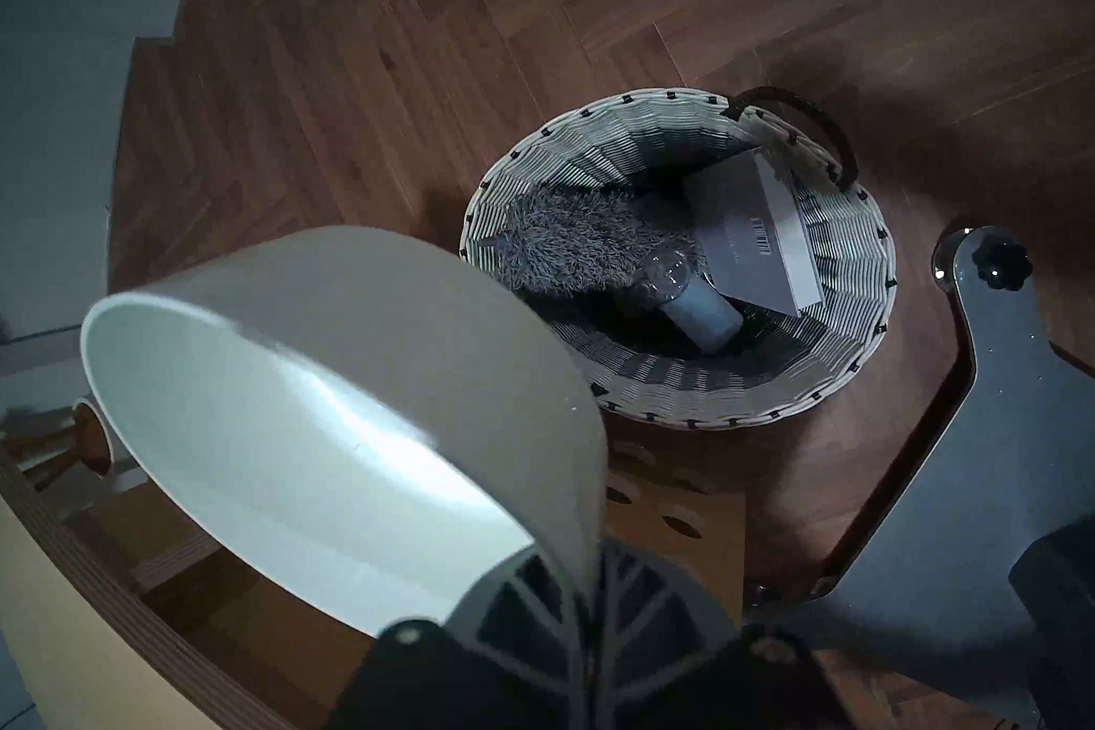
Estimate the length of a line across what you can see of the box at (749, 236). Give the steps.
True span ≈ 16.1 cm
Edge pixels: (729, 157), (769, 309)
Span in the image = sqrt((769 - 729)^2 + (309 - 157)^2) = 157 px
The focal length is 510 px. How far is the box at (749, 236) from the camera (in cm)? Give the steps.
Depth = focal length * true span / span in the image = 510 * 16.1 / 157 = 52.3 cm
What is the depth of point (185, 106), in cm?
98.6
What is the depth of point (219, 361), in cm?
13.1
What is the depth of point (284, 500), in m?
0.159
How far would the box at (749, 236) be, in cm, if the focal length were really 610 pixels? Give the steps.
Depth = focal length * true span / span in the image = 610 * 16.1 / 157 = 62.6 cm
